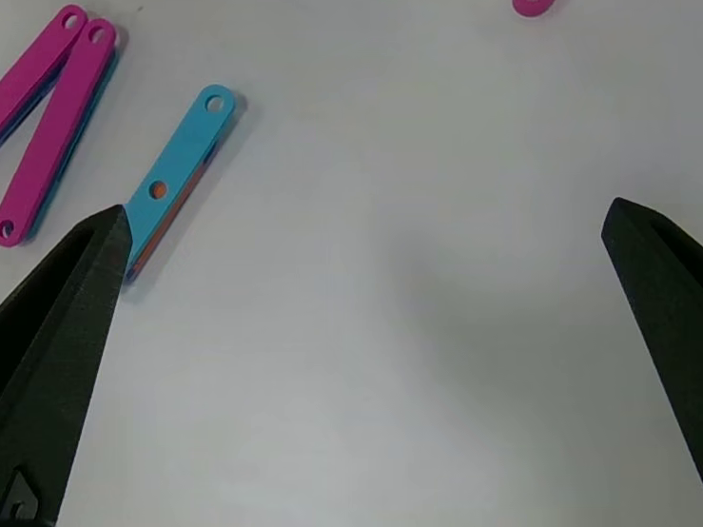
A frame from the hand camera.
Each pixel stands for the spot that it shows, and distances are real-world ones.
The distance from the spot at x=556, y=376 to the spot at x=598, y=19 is 16 centimetres.
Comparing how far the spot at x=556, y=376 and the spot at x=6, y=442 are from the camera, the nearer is the spot at x=6, y=442.
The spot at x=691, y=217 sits 26 centimetres from the camera.
